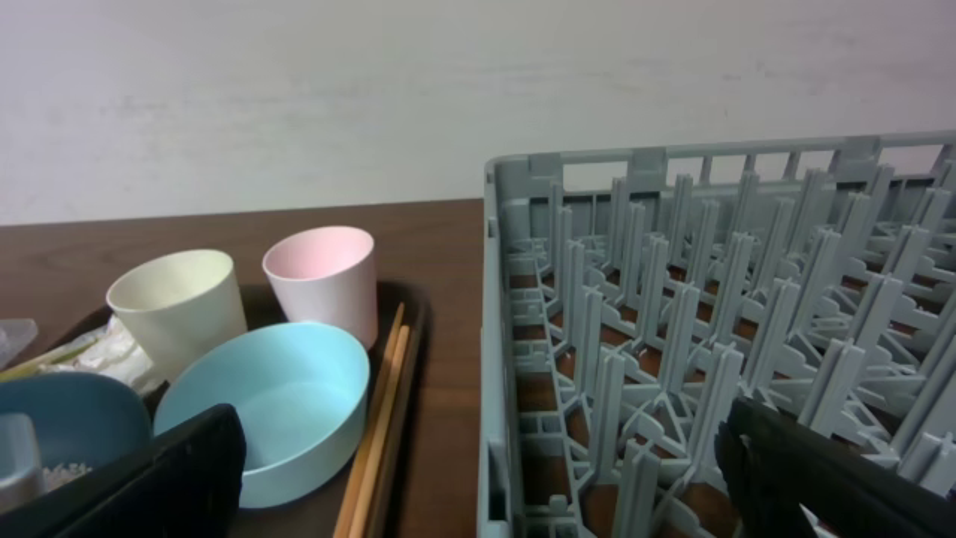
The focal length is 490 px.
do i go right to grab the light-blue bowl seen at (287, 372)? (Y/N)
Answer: N
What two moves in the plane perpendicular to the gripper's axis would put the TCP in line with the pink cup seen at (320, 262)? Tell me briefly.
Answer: Shift 12.1 centimeters to the left and 8.1 centimeters down.
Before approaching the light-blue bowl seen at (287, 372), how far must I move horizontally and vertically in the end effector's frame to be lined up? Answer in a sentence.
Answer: Move the gripper 13.1 centimeters to the left and 13.5 centimeters down.
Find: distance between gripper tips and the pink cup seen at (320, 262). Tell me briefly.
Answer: Around 30.8 centimeters, I'd say.
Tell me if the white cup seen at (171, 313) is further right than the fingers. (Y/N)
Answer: N
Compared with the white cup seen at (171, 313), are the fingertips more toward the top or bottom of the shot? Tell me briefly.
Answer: The fingertips are nearer the bottom of the shot than the white cup seen at (171, 313).
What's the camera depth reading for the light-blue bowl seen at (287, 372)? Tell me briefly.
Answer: 33.6 centimeters or so.
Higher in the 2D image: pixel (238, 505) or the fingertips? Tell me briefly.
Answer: The fingertips are higher in the 2D image.
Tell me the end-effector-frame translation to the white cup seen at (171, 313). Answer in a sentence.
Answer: Move the gripper 18.8 centimeters to the left, 7.8 centimeters down and 18.5 centimeters forward.
